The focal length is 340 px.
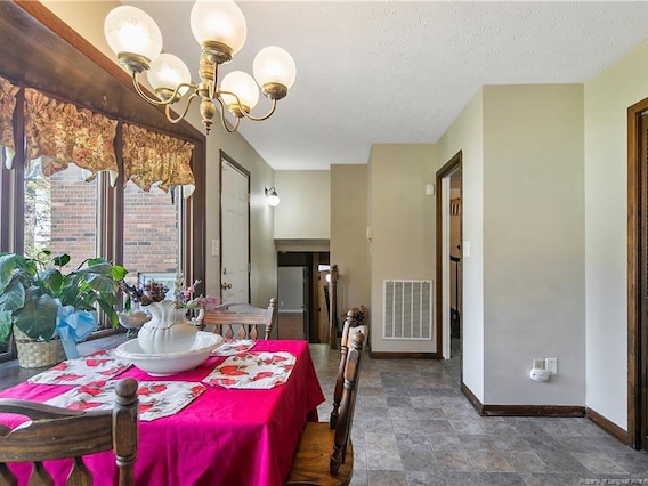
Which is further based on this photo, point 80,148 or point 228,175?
point 228,175

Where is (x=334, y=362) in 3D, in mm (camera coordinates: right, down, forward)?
(127, 1324, 3760)

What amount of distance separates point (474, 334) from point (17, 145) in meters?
2.97

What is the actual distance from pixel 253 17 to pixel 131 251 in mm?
1631

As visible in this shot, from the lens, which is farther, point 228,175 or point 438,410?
point 228,175

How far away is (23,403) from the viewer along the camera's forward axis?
25.5 inches

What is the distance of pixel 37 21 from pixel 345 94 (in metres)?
1.82

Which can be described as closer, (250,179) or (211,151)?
(211,151)

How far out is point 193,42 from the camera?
1.97 m

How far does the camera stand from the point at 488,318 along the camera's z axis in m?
2.44

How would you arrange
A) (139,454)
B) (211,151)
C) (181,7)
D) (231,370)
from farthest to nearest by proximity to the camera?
1. (211,151)
2. (181,7)
3. (231,370)
4. (139,454)

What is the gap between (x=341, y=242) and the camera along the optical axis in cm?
482

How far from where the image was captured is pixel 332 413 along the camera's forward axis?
59.3 inches

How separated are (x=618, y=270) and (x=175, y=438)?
259cm

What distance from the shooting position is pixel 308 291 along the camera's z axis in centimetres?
665

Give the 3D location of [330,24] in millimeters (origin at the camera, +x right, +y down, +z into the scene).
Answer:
(37, -1162, 1798)

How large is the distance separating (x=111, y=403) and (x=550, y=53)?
9.13 ft

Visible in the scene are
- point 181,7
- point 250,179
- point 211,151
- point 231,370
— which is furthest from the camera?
point 250,179

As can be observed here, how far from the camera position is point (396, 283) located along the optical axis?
379 cm

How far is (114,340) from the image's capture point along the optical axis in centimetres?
199

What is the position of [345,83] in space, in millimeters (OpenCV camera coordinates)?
(157, -1150, 2439)

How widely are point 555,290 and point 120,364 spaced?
2687 mm

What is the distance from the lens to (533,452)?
1.98m
